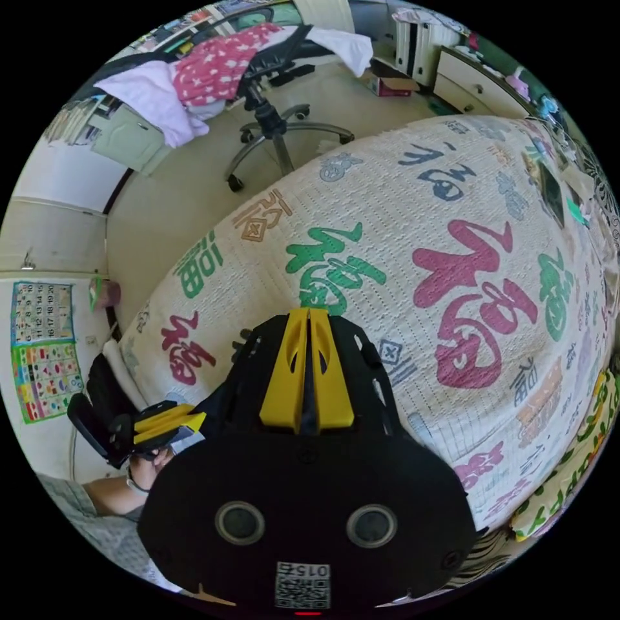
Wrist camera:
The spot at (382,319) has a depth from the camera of 18.6 cm.
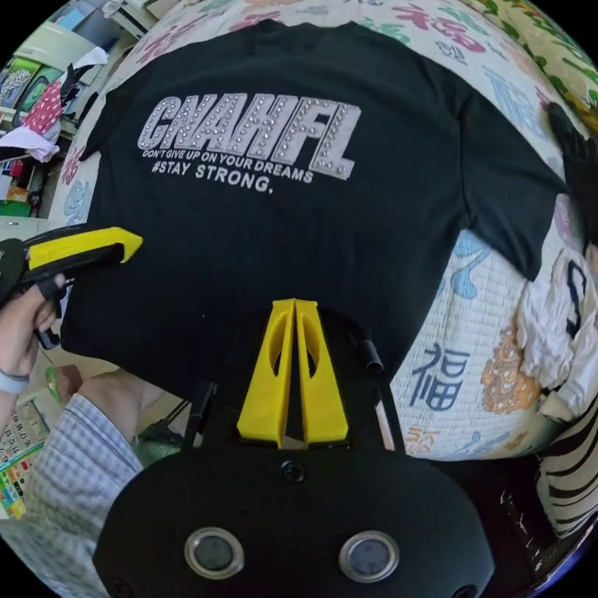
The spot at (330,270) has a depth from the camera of 22.6 cm.
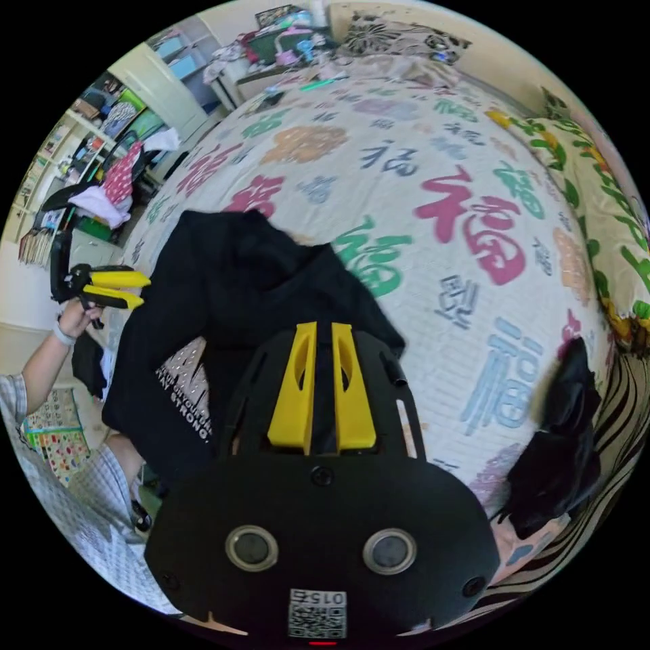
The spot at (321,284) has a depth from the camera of 22.5 cm.
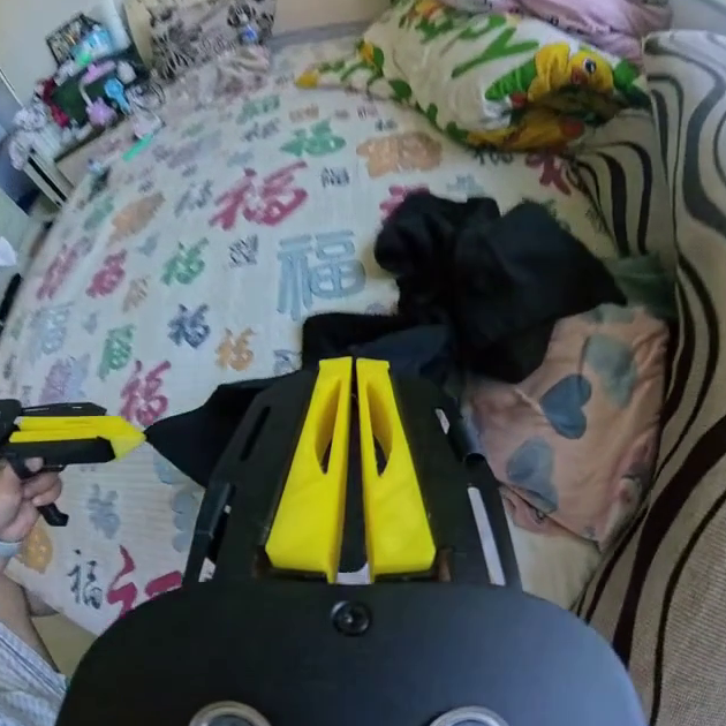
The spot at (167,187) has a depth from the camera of 68.6 cm.
